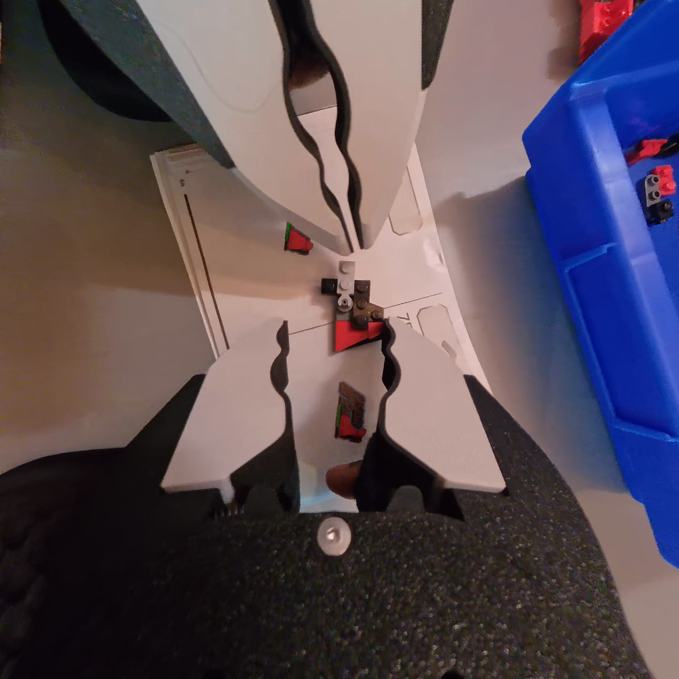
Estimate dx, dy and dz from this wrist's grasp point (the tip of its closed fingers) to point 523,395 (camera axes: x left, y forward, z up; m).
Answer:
(-0.102, 0.011, -0.040)

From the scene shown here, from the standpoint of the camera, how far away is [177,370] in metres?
0.145

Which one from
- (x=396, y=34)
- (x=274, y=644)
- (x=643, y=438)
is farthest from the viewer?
(x=643, y=438)

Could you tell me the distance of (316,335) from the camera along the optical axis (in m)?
0.148

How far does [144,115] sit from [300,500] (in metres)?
0.211

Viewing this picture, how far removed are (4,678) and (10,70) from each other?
279mm

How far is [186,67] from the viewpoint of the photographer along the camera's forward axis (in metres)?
0.069

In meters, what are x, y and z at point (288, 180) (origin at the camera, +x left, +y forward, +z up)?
(0.016, 0.091, 0.051)

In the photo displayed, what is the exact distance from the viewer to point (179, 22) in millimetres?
63

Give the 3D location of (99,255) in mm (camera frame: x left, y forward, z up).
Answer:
(122, 144, 42)

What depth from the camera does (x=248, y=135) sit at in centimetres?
8.1

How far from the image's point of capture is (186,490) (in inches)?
2.39

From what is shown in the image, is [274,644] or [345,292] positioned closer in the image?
[274,644]

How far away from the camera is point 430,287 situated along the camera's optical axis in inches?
6.06

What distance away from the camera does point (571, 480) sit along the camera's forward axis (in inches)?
6.07

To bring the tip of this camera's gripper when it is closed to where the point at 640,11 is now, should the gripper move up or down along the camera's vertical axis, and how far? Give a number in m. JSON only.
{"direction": "up", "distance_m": 0.090}

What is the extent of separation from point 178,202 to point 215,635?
0.169 m

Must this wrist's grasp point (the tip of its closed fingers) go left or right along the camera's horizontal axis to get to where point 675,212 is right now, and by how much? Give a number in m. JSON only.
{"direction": "right", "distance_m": 0.191}

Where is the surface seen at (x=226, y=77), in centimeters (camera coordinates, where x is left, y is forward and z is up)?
(2.8, 7.1, 6.5)

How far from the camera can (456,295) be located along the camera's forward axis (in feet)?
0.508

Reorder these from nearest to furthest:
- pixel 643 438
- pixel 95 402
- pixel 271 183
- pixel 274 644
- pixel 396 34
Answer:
pixel 274 644 → pixel 396 34 → pixel 271 183 → pixel 643 438 → pixel 95 402

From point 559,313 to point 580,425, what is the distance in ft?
0.204

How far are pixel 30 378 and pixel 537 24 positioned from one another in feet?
1.092

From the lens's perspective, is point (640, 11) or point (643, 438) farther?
point (643, 438)

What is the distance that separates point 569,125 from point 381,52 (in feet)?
0.287

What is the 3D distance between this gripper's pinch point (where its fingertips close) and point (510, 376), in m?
0.100

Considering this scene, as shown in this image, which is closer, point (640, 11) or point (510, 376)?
point (640, 11)
